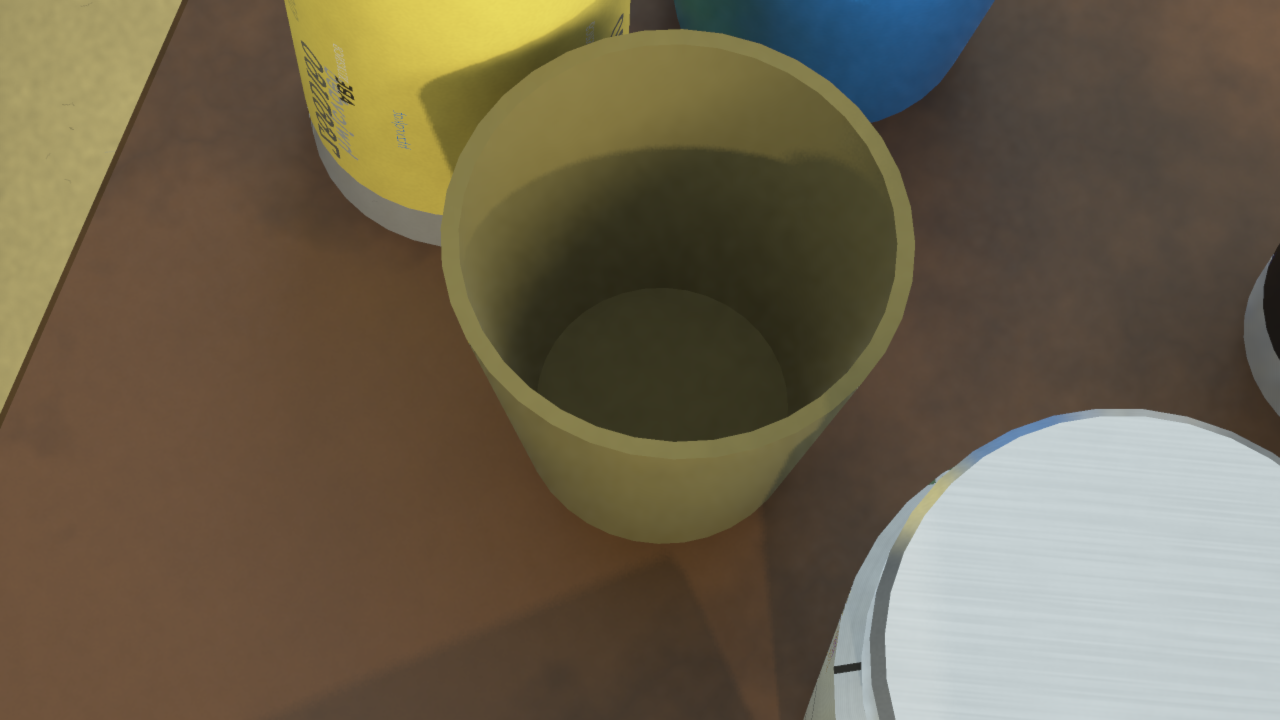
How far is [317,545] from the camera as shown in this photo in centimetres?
46.2

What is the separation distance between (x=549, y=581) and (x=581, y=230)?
0.068 meters

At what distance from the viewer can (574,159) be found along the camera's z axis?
17.10 inches

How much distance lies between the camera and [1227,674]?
35.0cm

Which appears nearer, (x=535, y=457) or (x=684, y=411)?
(x=535, y=457)

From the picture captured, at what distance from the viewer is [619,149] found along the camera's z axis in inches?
17.25

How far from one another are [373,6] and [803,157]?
81mm

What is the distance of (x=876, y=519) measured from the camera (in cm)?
46.7

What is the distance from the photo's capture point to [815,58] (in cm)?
46.3

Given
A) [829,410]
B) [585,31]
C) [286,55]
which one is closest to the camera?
[829,410]

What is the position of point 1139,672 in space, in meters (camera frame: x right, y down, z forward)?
(0.073, 0.046, 0.350)

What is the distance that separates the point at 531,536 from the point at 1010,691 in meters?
0.139

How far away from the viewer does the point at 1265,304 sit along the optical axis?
1.537 ft

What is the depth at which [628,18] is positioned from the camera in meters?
0.457

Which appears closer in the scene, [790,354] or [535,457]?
[535,457]

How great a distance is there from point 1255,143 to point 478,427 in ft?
0.569

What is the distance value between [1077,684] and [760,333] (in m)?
0.144

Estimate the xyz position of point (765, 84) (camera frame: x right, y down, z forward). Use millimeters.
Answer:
(22, -48, 418)

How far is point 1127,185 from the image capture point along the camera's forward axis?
49.7cm

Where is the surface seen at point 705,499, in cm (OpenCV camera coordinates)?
(1.2, 2.5, 42.2)

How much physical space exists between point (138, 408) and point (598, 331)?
0.302 feet

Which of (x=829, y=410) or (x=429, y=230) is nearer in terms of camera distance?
(x=829, y=410)

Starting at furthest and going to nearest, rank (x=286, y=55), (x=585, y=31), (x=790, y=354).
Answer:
(x=286, y=55), (x=790, y=354), (x=585, y=31)
